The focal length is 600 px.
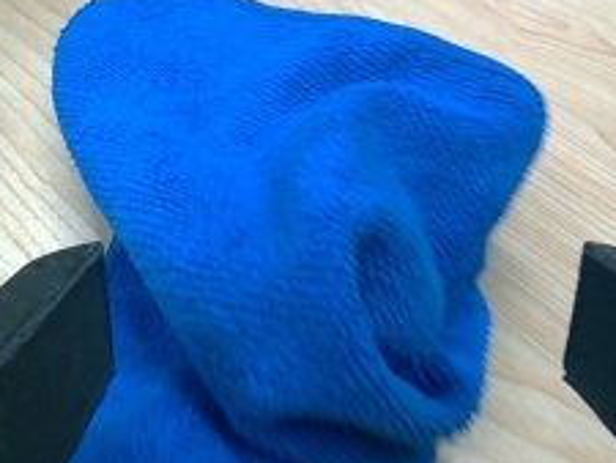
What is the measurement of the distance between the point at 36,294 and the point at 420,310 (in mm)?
76

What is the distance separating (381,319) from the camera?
0.400 ft

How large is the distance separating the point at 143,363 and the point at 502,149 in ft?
0.341

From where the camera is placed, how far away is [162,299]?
0.128 m

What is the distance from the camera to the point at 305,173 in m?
0.126

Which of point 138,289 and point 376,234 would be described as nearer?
point 376,234

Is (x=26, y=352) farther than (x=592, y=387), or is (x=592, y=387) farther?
(x=592, y=387)

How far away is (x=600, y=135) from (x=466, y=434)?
0.128 metres

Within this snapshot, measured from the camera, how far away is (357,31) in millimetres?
160

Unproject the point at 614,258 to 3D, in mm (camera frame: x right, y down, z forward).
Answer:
(45, 4, 89)

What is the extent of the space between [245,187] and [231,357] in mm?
38

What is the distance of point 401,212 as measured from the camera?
12.7cm

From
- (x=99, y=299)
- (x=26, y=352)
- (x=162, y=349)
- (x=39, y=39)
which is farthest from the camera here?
(x=39, y=39)

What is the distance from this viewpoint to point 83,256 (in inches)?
3.53

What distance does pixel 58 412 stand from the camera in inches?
3.07

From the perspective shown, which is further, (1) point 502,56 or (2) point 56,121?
(1) point 502,56

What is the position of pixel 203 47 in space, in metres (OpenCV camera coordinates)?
(-0.031, -0.055, 0.177)

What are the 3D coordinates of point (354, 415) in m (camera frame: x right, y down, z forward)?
(0.009, 0.037, 0.119)

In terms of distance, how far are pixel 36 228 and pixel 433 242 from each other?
0.120 meters

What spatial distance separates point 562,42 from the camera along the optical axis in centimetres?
25.3

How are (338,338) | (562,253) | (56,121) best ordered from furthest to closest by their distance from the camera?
(56,121) → (562,253) → (338,338)

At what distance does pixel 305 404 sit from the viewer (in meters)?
0.120

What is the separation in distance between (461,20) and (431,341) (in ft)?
0.591
